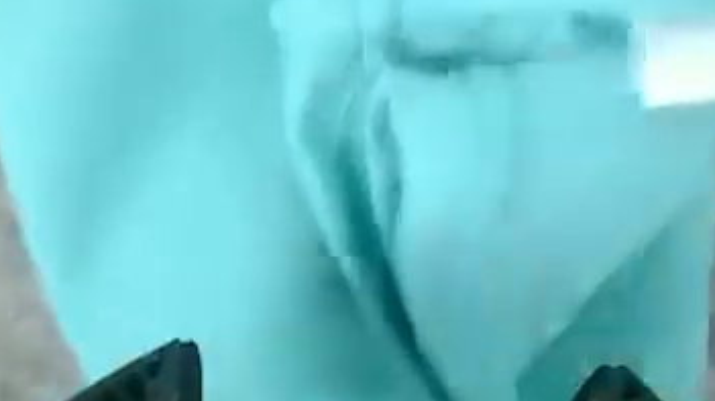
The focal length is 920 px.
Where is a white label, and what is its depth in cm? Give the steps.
Position in the image: (691, 62)
Opposite edges: (692, 23), (694, 105)
Size in the image = √((694 - 692)² + (105 - 23)²) = 82 px
Actual size ≈ 1.4 cm
Depth = focal length × actual size / size in the image = 920 × 1.4 / 82 = 15.7 cm
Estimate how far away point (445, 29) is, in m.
0.152
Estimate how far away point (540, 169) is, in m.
0.155
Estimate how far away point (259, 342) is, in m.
0.181
